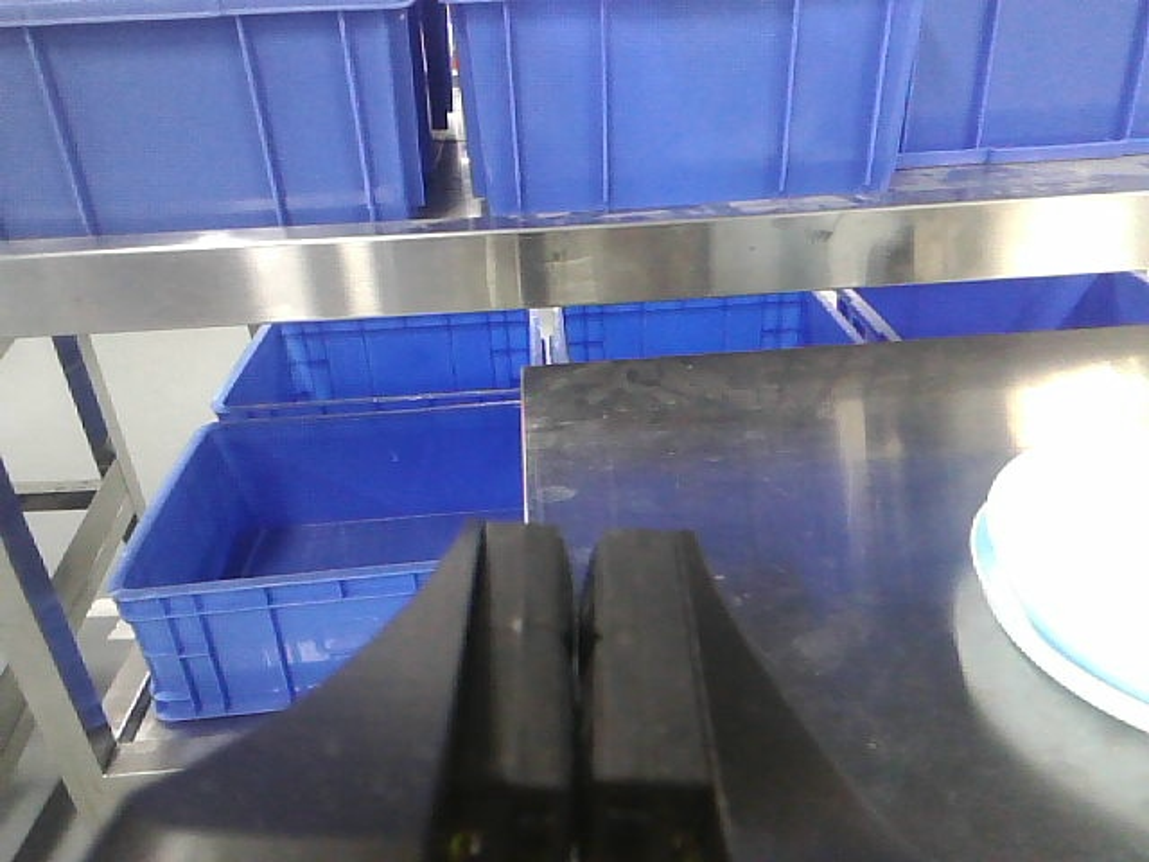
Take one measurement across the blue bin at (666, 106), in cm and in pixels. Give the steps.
True size ≈ 31.5 cm
Edges: (465, 106), (903, 106)
Size in pixels = 903 − 465 = 438 px
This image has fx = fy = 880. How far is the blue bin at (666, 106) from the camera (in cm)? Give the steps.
Distance from the camera = focal length × true size / size in pixels = 880 × 31.5 / 438 = 63.3 cm
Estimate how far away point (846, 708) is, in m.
0.354
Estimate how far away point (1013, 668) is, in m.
0.368
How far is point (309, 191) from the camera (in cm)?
63.9
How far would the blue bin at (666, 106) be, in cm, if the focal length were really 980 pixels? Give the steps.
Distance from the camera = focal length × true size / size in pixels = 980 × 31.5 / 438 = 70.5 cm
